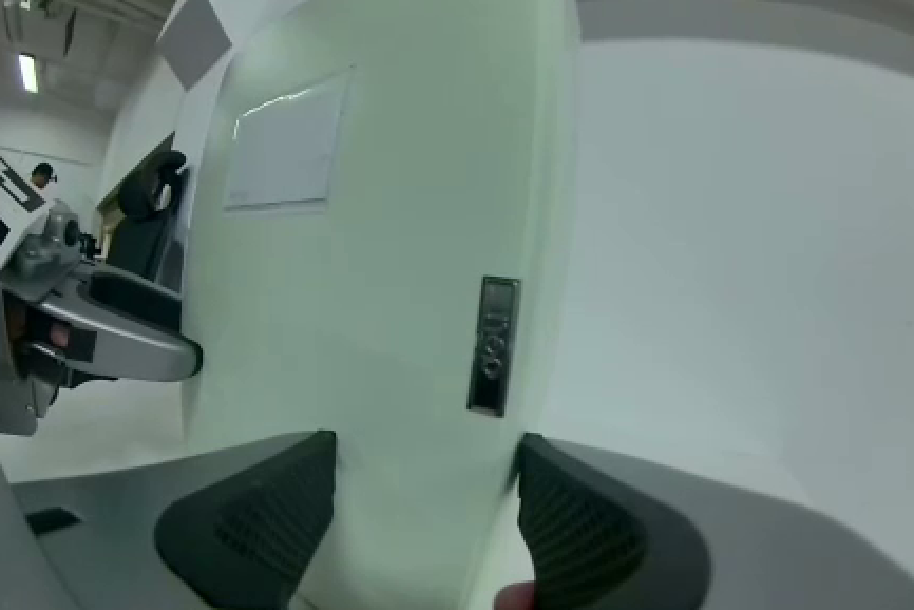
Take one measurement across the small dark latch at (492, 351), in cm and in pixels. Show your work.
True size ≈ 3.5 cm
Edges: (485, 413), (502, 278)
Size in the image = sqrt((502 - 485)^2 + (413 - 278)^2) = 136 px
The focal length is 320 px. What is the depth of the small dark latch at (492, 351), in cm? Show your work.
Depth = focal length * true size / size in the image = 320 * 3.5 / 136 = 8.2 cm
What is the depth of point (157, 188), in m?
0.600
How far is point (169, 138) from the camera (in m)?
1.141
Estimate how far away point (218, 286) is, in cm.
13.6
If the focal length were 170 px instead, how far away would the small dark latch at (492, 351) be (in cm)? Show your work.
Depth = focal length * true size / size in the image = 170 * 3.5 / 136 = 4.4 cm
